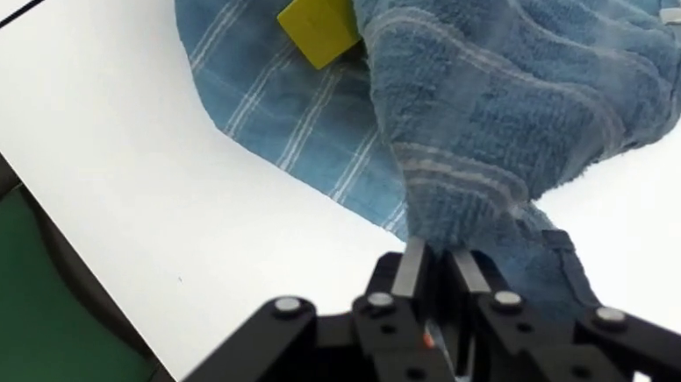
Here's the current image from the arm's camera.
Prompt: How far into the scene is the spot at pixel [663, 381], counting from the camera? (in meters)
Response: It's about 0.110 m away.

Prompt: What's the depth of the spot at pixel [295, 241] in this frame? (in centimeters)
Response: That's 62.0 cm.

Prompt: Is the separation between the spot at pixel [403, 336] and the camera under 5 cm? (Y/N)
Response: N

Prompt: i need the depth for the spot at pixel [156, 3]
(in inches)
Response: About 20.2 in from the camera.

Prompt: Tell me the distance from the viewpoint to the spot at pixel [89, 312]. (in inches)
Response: 47.2 in.

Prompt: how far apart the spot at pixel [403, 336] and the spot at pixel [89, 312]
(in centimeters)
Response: Close to 122.5 cm.

